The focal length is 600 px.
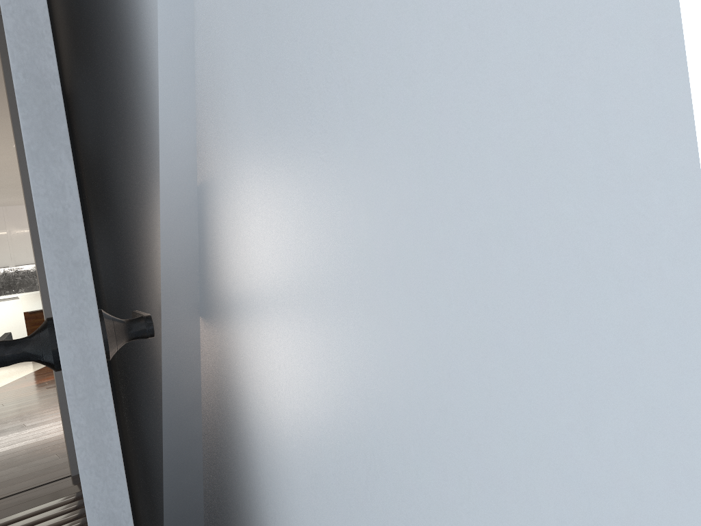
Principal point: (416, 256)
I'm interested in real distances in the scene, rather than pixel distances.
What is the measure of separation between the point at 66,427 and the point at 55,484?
0.96ft

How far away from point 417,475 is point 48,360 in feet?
1.60

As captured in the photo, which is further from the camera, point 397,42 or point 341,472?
point 341,472

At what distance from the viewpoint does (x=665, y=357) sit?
195 millimetres

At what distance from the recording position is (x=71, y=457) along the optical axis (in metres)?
3.26

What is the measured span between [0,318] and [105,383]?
1123 cm

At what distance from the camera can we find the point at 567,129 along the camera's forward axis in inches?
8.5

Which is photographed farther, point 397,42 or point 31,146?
point 31,146

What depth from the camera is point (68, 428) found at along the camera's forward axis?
326 cm

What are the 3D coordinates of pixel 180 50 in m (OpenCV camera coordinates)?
(-0.26, -0.23, 0.67)

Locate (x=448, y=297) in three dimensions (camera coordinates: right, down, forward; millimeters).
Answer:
(16, 20, 301)

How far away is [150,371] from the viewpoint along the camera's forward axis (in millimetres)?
976

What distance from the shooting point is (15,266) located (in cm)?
1032

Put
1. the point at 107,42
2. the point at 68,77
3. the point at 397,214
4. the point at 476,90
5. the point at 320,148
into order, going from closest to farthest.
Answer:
the point at 476,90 < the point at 397,214 < the point at 320,148 < the point at 107,42 < the point at 68,77

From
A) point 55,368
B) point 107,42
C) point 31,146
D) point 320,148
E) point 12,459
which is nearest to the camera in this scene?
point 320,148

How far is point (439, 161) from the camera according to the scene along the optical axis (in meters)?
0.29

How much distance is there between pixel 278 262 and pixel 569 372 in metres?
0.35

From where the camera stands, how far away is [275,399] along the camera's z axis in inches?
23.6

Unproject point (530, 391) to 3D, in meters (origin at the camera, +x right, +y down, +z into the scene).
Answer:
(0.05, 0.06, 0.26)

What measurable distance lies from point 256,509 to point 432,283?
0.57 metres

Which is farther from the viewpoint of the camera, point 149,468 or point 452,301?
point 149,468

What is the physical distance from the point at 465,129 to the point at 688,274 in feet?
0.40

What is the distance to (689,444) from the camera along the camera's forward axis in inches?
7.6
